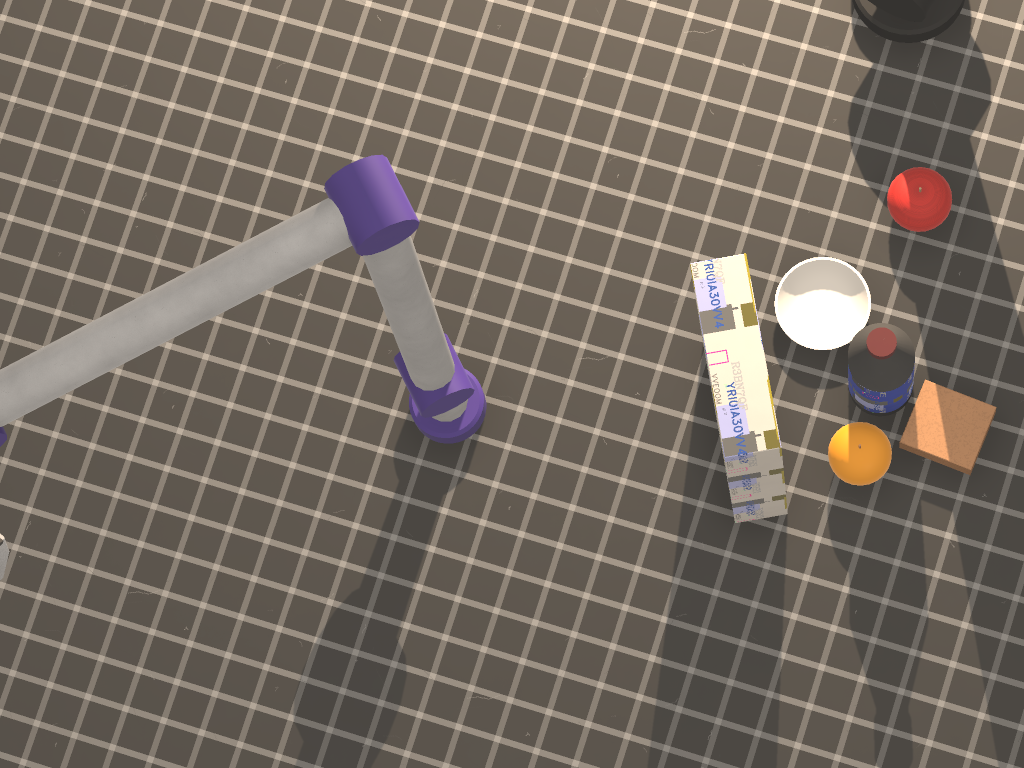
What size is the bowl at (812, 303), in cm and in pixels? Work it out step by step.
Physical span ~ 9.9 cm
Endpoints: (775, 303), (870, 303)
Span in the image = 870 - 775 = 95 px
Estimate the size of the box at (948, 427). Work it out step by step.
Physical span ~ 7.9 cm
Endpoints: (911, 413), (983, 441)
Span in the image = sqrt((983 - 911)**2 + (441 - 413)**2) = 77 px
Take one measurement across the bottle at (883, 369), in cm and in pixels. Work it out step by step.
Physical span ~ 6.5 cm
Endpoints: (848, 369), (913, 369)
Span in the image = 913 - 848 = 65 px
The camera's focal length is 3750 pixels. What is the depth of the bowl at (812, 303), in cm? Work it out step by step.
Depth = focal length * physical span / span in the image = 3750 * 9.9 / 95 = 390.8 cm
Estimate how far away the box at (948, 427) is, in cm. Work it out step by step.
Depth = focal length * physical span / span in the image = 3750 * 7.9 / 77 = 384.7 cm
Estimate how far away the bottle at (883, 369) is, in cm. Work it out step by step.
Depth = focal length * physical span / span in the image = 3750 * 6.5 / 65 = 375.0 cm
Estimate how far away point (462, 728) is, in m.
3.88
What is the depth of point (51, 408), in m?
3.99
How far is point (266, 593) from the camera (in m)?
3.93
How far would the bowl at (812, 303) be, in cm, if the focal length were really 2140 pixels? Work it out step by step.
Depth = focal length * physical span / span in the image = 2140 * 9.9 / 95 = 223.0 cm
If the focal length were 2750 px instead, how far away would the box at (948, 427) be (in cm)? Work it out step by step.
Depth = focal length * physical span / span in the image = 2750 * 7.9 / 77 = 282.1 cm
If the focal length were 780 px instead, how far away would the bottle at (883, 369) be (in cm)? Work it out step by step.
Depth = focal length * physical span / span in the image = 780 * 6.5 / 65 = 78.0 cm
